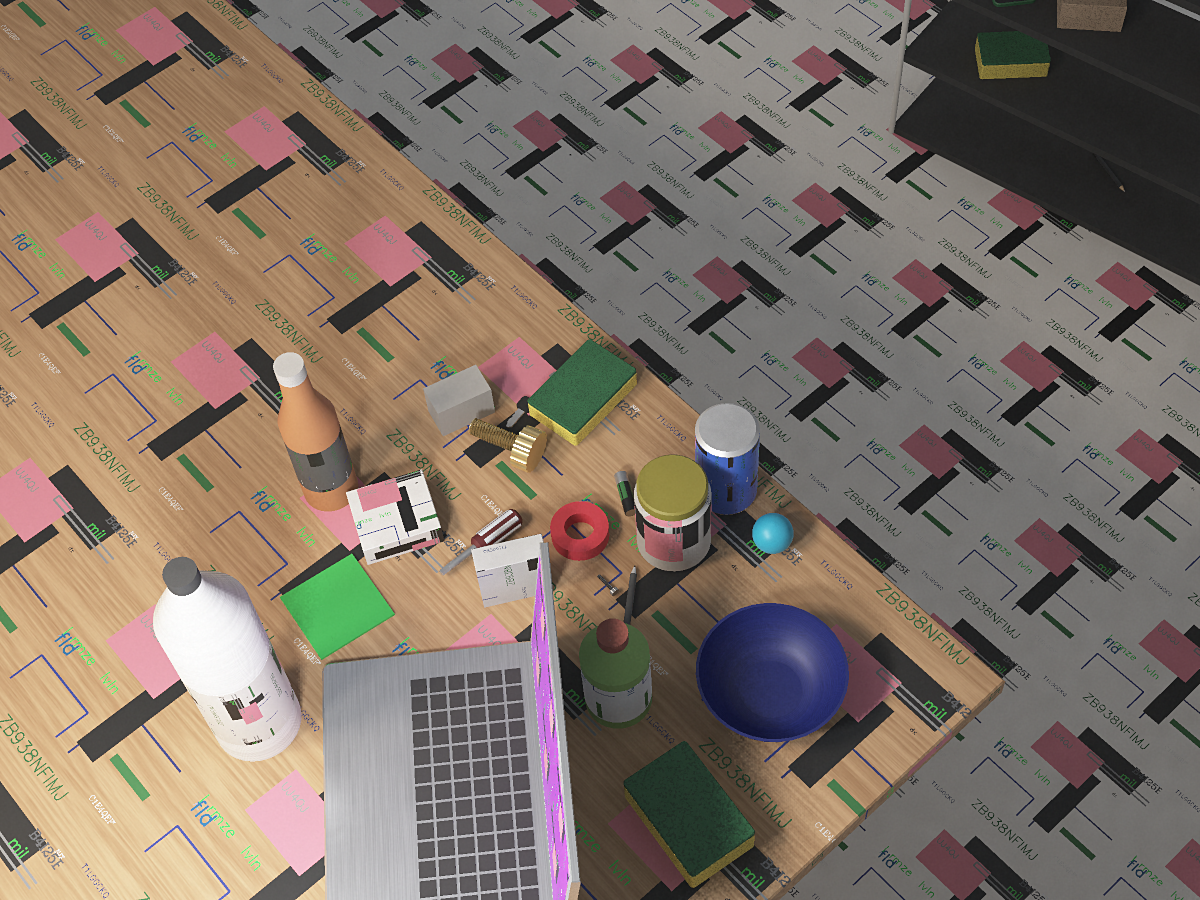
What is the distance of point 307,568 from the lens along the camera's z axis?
1842 millimetres

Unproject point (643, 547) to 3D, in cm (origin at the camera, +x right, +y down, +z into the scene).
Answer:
(4.5, 10.1, 180.2)

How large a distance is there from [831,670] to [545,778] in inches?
12.00

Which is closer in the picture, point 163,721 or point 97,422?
point 163,721

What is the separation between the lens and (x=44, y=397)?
1980 millimetres

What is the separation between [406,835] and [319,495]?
1.272 feet

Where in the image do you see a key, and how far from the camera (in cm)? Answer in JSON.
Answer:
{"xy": [519, 412], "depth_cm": 193.3}

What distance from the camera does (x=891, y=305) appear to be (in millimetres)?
2977

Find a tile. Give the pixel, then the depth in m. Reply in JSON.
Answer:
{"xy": [337, 606], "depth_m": 1.812}

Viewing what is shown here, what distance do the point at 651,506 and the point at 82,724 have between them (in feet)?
2.020

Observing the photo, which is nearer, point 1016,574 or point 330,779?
point 330,779

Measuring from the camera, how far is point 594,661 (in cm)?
164.1

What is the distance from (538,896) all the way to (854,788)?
1.053 feet

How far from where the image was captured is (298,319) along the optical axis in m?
2.022

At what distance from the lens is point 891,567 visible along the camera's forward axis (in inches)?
106.46

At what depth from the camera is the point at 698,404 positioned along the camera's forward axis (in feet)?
9.471

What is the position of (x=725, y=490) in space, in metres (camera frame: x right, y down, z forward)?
(0.130, 0.042, 1.806)

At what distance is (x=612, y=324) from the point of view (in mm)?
2985

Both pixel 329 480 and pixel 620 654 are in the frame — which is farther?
pixel 329 480
